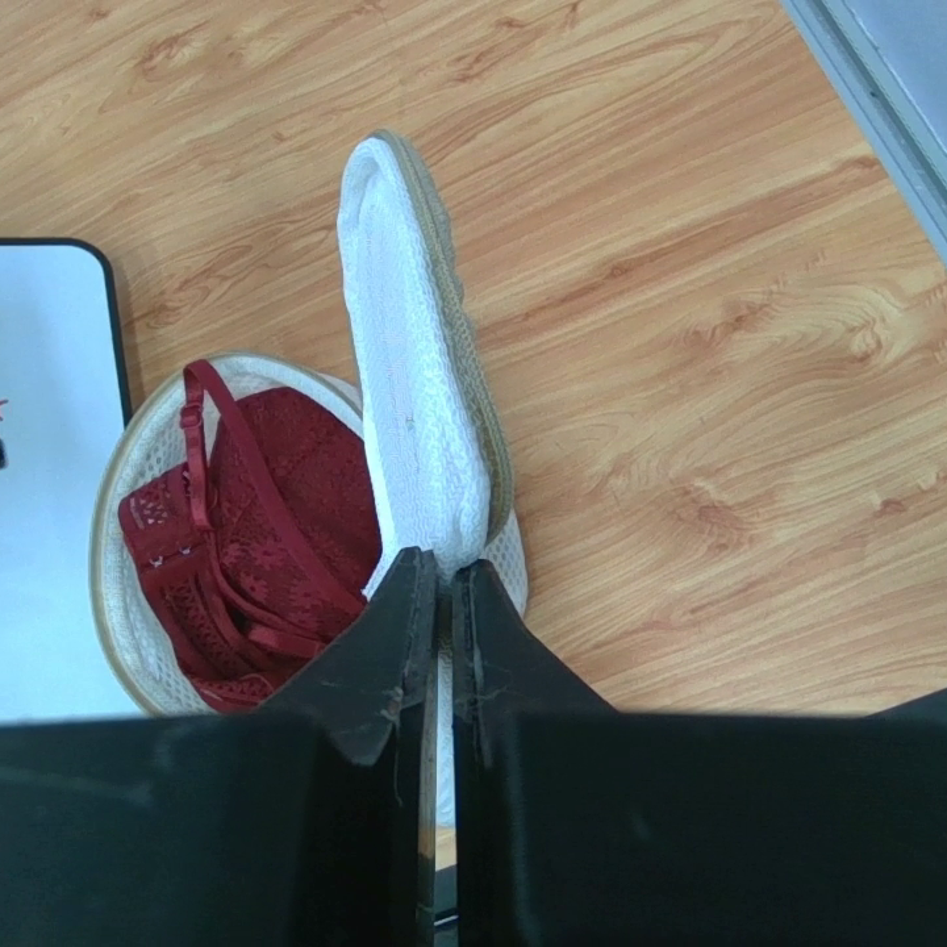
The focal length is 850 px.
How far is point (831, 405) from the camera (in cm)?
42.4
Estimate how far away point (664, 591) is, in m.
0.424
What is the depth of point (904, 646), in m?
0.393
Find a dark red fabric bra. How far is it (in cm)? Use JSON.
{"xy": [247, 524], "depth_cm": 36.2}
